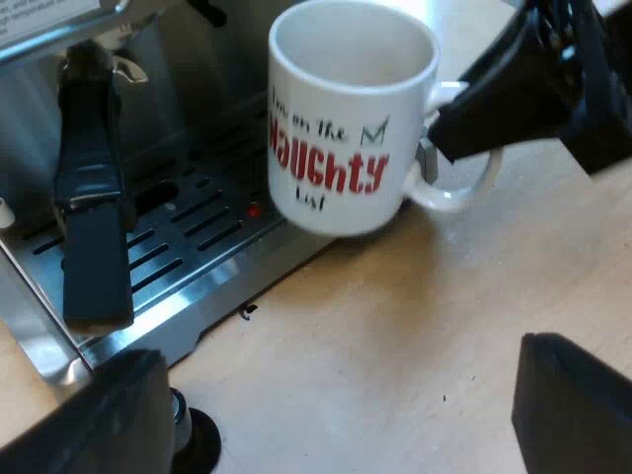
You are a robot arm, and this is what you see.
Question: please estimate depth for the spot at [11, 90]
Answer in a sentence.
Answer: The distance from the camera to the spot at [11, 90] is 12.6 in.

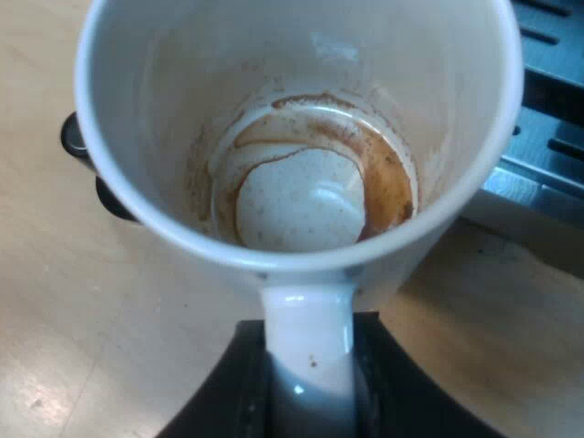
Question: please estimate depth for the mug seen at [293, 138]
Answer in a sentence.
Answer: The distance from the camera to the mug seen at [293, 138] is 6.6 in.

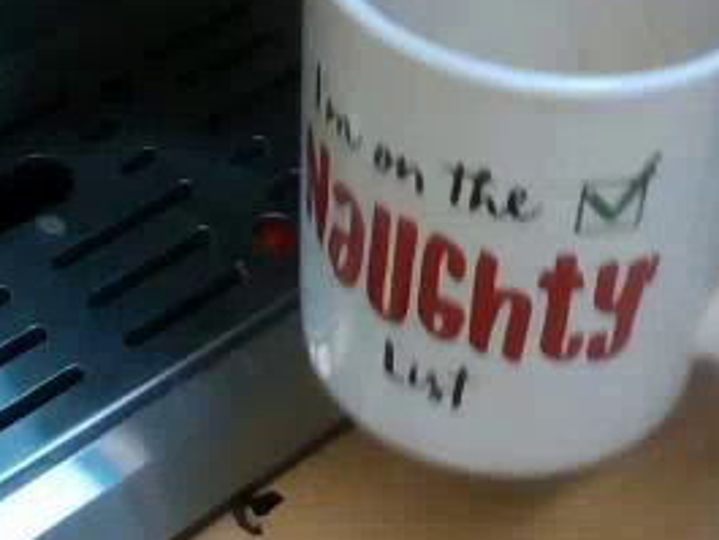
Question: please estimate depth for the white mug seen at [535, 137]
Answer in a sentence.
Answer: The distance from the camera to the white mug seen at [535, 137] is 9.7 in.

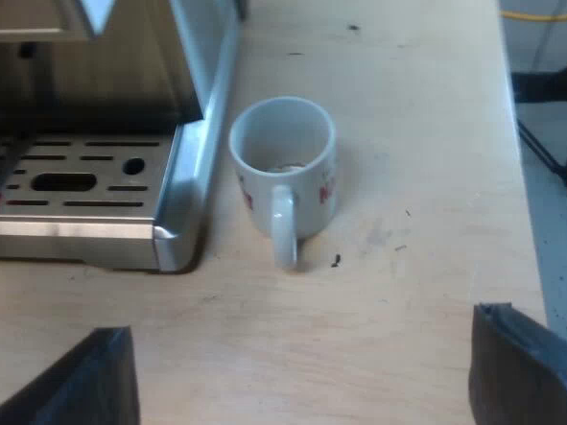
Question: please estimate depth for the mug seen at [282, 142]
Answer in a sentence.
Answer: The distance from the camera to the mug seen at [282, 142] is 20.2 in.

